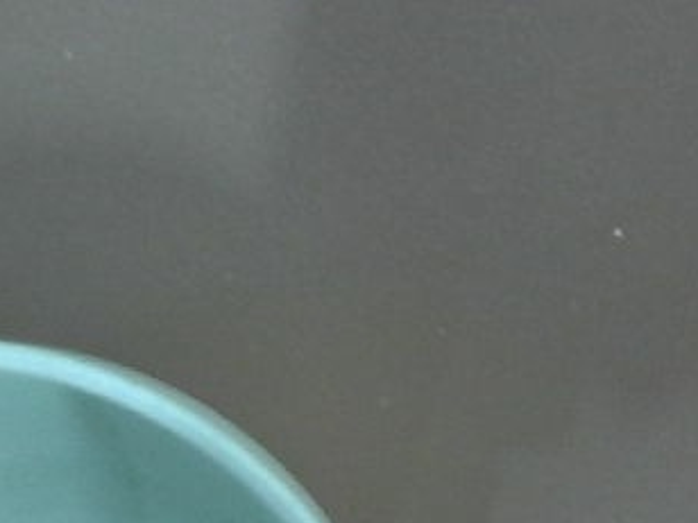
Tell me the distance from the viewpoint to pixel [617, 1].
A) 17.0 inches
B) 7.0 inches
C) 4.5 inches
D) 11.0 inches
B)
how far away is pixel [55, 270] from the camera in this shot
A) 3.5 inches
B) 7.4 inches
B)
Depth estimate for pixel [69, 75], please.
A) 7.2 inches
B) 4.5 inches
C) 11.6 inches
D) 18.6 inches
A)
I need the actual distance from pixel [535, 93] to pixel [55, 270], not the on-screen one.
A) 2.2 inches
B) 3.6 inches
B)
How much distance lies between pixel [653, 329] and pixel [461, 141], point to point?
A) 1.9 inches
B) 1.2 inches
A)
